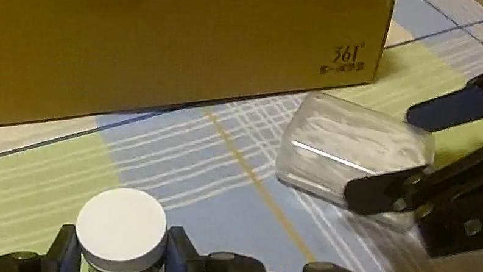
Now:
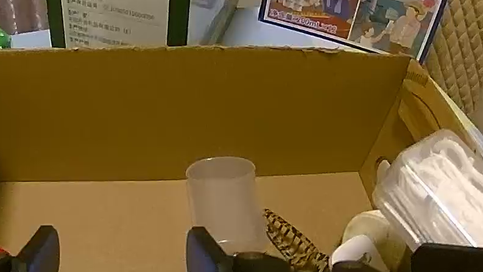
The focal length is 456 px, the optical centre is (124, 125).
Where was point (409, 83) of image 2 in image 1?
out of view
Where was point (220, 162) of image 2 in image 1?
out of view
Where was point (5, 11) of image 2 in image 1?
out of view
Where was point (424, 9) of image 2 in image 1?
out of view
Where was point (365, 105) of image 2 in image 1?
out of view
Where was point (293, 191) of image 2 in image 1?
out of view
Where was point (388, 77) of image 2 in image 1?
out of view
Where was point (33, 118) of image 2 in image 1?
out of view
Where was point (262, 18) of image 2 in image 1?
out of view
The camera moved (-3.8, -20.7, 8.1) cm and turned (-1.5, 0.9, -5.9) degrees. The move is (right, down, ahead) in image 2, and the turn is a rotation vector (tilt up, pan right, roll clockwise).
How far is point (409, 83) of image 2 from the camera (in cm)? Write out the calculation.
Same point in image 1: out of view, so can't triangulate
Estimated depth ≈ 28.3 cm
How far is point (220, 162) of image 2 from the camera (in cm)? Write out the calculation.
Same point in image 1: out of view, so can't triangulate
Estimated depth ≈ 33.8 cm
